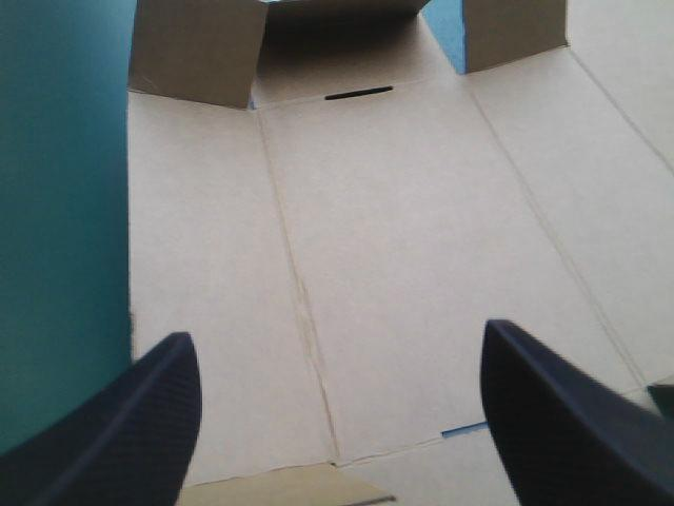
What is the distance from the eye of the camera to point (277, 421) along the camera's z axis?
0.882 feet

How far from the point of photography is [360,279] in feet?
1.03

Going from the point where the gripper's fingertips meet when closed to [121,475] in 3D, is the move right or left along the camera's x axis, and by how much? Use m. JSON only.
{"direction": "left", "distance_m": 0.034}

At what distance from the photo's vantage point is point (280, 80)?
0.42 meters

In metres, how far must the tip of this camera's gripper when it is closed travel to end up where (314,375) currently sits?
0.17

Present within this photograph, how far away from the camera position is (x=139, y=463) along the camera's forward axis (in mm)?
87

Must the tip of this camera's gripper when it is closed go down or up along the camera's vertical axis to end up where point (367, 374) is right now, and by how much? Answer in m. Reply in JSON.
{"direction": "down", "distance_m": 0.048}

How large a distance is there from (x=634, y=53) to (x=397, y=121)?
8.89 inches

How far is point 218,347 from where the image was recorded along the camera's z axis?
0.954 feet

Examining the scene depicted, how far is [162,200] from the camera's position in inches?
13.68

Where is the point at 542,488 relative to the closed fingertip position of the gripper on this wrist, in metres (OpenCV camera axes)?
(0.035, 0.014, -0.029)

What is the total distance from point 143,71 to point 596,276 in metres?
0.34

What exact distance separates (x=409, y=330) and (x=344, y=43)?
26.9 centimetres

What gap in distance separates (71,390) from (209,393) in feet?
0.23

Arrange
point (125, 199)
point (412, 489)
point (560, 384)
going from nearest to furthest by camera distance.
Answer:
1. point (560, 384)
2. point (412, 489)
3. point (125, 199)

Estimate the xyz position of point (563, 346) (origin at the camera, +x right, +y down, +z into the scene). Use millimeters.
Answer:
(130, 67, 296)

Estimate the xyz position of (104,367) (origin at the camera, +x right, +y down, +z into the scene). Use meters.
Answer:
(-0.122, 0.075, 0.280)

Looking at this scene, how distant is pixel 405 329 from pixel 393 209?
0.280 feet

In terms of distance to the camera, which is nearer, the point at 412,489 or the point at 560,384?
the point at 560,384

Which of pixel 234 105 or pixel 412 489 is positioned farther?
pixel 234 105

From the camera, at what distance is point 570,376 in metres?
0.09

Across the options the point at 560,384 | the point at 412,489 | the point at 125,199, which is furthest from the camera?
the point at 125,199

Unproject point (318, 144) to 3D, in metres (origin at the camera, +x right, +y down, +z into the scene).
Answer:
(-0.010, -0.060, 0.381)

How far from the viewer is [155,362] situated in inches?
3.91

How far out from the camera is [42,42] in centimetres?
44.0

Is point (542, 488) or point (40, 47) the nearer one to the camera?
point (542, 488)

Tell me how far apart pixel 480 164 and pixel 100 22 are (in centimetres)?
34.7
